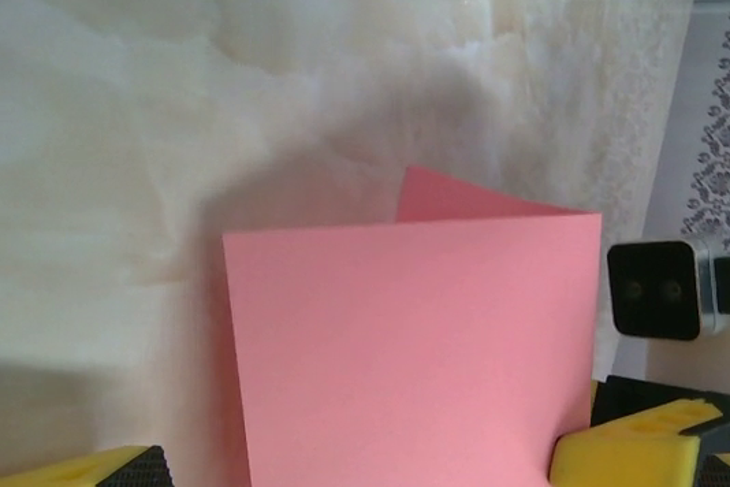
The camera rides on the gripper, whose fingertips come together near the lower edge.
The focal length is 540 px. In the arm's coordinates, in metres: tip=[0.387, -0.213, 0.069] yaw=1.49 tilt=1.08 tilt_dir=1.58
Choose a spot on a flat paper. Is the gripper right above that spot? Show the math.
Flat paper: at (409, 400)
Going straight down, the gripper lands at: (289, 421)
Gap right in the picture ≈ 0.025 m
Gap up in the picture ≈ -0.005 m, after correcting for the viewing angle (in raw pixels, the point is above the landing spot)
Picture right, in the arm's axes = (cos(yaw), sin(yaw)) = (cos(1.49), sin(1.49)) = (0.081, 0.997)
Picture up, in the arm's axes = (-sin(yaw), cos(yaw)) = (-0.997, 0.081)
Move = gap right × picture right + gap up × picture up = 0.025 × (0.081, 0.997) + (-0.005) × (-0.997, 0.081) = (0.007, 0.025) m
Target = tip + move = (0.387, -0.213) + (0.007, 0.025) = (0.394, -0.188) m
Distance to move = √(0.007² + 0.025²) = 0.026 m
Lined up (within 0.02 m)? 0.026 ≥ 0.02, so no
